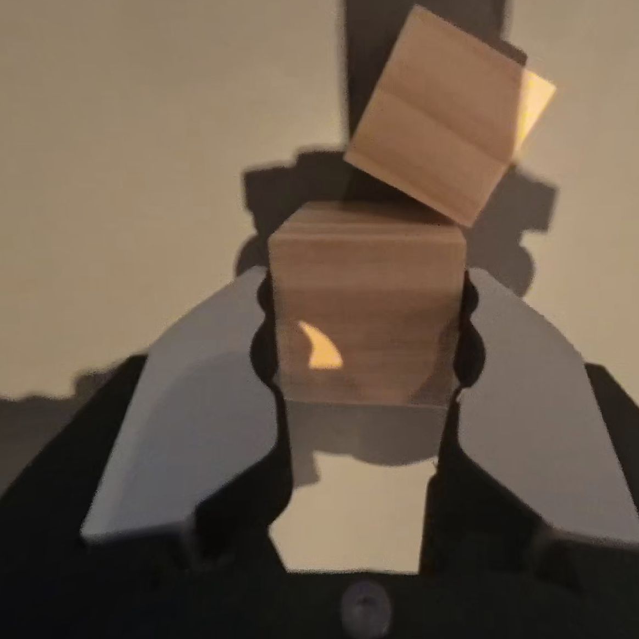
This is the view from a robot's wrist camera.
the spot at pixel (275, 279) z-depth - 120 millimetres
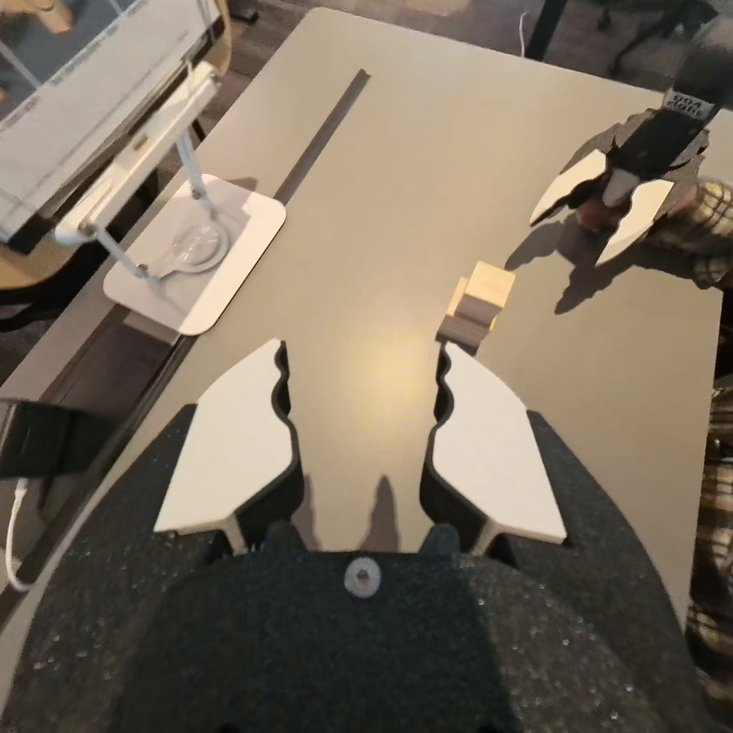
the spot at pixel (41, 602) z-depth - 49 millimetres
